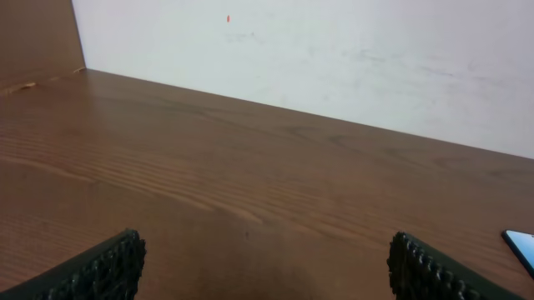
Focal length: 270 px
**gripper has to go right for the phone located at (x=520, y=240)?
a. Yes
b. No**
a. Yes

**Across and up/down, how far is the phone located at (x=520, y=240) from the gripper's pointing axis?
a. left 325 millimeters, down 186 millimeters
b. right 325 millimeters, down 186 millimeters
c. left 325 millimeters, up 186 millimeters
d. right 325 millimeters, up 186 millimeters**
b. right 325 millimeters, down 186 millimeters

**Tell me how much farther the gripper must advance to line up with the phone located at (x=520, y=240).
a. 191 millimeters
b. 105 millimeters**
a. 191 millimeters

